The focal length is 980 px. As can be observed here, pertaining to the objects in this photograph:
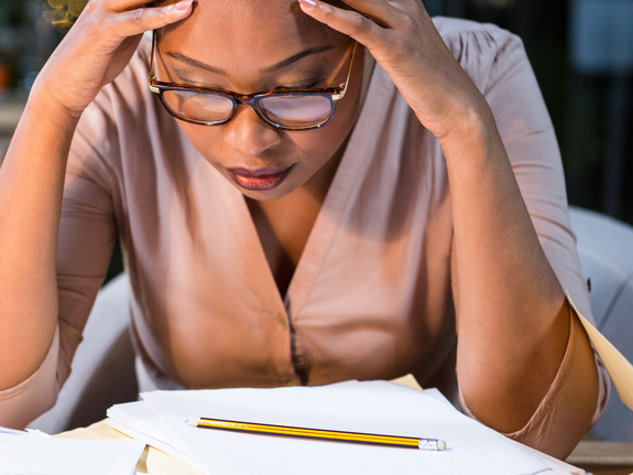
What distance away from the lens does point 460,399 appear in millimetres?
1030

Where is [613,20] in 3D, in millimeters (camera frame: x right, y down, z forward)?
(1577, -1157, 5358)

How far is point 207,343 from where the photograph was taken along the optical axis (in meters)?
1.15

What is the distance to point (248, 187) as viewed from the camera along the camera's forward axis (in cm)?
98

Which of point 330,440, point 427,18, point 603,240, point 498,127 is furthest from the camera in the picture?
point 603,240

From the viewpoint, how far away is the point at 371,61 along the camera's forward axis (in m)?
1.13

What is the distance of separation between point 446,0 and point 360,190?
14.2 ft

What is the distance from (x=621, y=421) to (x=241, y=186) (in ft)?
2.72

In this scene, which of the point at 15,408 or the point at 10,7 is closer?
the point at 15,408

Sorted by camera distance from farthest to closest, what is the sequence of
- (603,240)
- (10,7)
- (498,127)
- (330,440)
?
1. (10,7)
2. (603,240)
3. (498,127)
4. (330,440)

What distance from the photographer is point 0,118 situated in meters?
3.27

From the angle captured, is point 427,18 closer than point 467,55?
Yes

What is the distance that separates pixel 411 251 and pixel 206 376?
287 millimetres

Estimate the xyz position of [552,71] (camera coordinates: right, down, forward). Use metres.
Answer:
(1.28, -0.91, 5.46)

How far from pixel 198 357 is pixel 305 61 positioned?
1.38 ft

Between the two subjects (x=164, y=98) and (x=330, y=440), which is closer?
(x=330, y=440)

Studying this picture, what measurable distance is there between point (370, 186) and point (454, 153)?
0.22 metres

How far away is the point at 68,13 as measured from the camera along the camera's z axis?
3.76ft

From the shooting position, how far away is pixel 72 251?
1.09 m

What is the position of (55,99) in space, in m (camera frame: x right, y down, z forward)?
(-0.26, -0.14, 0.97)

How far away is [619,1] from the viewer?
5330mm

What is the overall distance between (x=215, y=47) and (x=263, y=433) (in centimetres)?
35

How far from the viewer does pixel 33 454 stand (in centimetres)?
74
